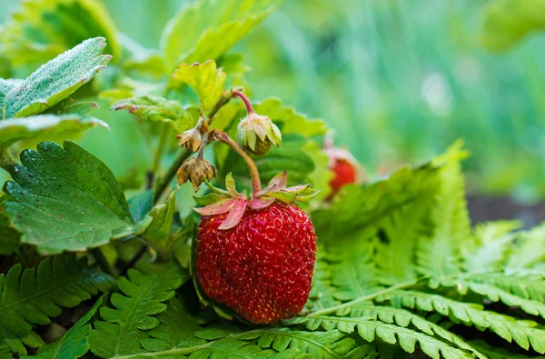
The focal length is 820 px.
From where this photo was taken, how far away is the strawberry stem at (246, 159), in centimeters? -> 22.7 centimetres
How far is the ripe red strawberry at (258, 253) from where the picture was taken, in centimeters? -> 21.8 centimetres
I'd like to know the distance between the strawberry calyx at (252, 201) and the ripe red strawberry at (258, 253). (Unit: centimeters) -> 1.6 centimetres
Estimate the real-world distance between point (43, 24) and the strawberry stem at (246, 159). (Unit: centimeters) -> 14.2 centimetres
In this picture, how far from the camera is the strawberry calyx at (252, 201), in centimeters? -> 22.6 centimetres
What is the true 3D distance from point (282, 287) to point (67, 210), in centimeters? -> 6.0 centimetres
Between point (282, 287) and point (43, 24), how much farther out is the latter, in centimeters? -> 10.8 centimetres
what is distance of point (67, 210) to the camera
(Unit: centimeters) -> 20.9 centimetres
